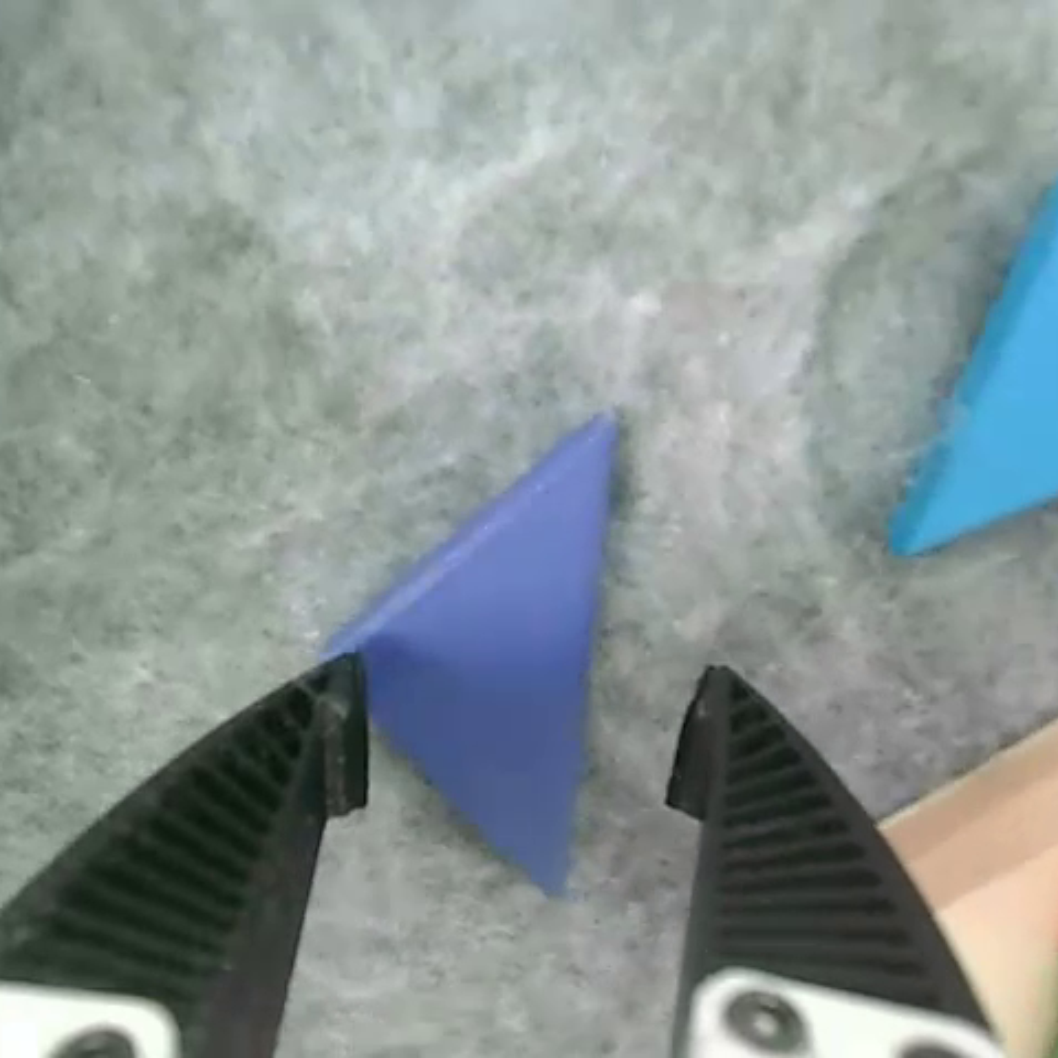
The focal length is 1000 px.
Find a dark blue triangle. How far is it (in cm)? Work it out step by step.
Pixel: (503, 664)
Endpoints: (345, 627), (589, 654)
Size in pixels = √((589 - 345)² + (654 - 627)²) = 245 px
Real size ≈ 3.1 cm
Depth = focal length × real size / size in pixels = 1000 × 3.1 / 245 = 12.7 cm
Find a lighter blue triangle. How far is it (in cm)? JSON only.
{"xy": [1032, 386], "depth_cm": 12.0}
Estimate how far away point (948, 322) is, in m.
0.124
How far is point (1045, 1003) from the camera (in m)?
0.151
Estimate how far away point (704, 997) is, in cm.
7.5
